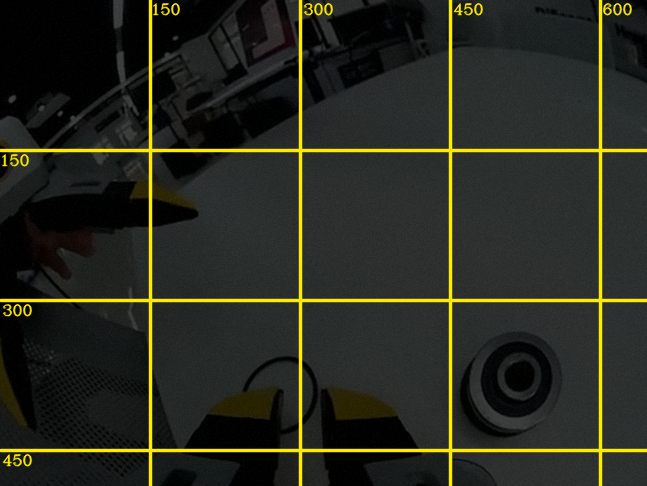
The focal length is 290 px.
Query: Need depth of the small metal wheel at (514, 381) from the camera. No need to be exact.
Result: Somewhere near 79 mm.
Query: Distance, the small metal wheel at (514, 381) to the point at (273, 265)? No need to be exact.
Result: Estimated: 170 mm.
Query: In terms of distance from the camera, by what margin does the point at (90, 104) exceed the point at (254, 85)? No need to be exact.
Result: Just about 2882 mm.
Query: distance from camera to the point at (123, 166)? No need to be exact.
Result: About 3991 mm from the camera.
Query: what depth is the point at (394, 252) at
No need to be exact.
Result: I'd estimate 177 mm.
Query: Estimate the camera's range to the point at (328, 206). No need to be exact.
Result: I'd say 240 mm.
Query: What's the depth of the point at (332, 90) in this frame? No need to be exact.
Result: Approximately 1860 mm.
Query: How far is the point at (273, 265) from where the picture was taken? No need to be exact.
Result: Maybe 206 mm.
